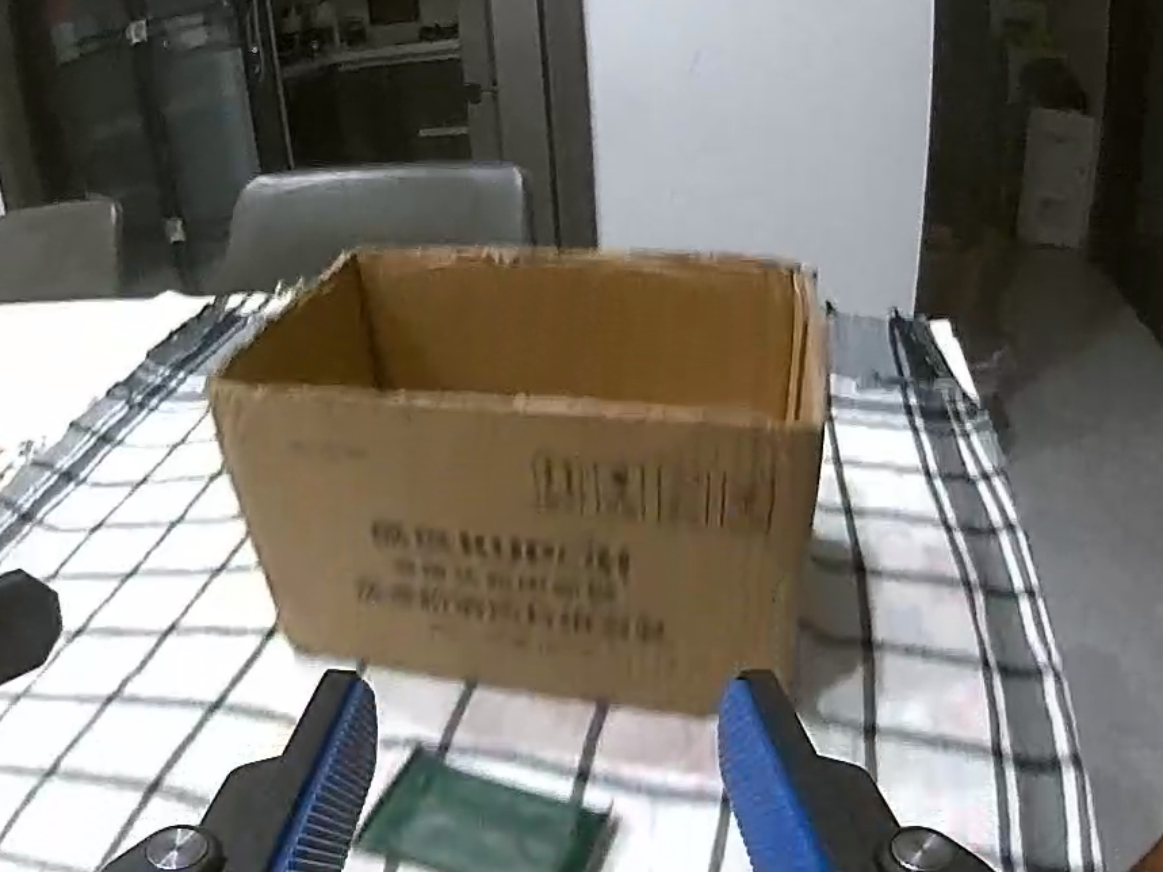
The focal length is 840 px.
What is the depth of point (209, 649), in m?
0.396
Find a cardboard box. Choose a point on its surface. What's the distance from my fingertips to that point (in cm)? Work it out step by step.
Where the fingertips would meet: at (554, 695), depth ≈ 12.9 cm
Cardboard box: at (531, 469), depth ≈ 28.4 cm
Forward = object depth − fingertip depth = 28.4 − 12.9 = 15.5 cm
Right of the fingertips ≈ -0.7 cm
Down from the fingertips ≈ -3.5 cm
Straight-line distance = √(forward² + right² + down²) = √(15.5² + (-0.7)² + (-3.5)²) = 15.9 cm
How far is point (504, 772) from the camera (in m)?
0.327
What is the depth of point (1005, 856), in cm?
26.1
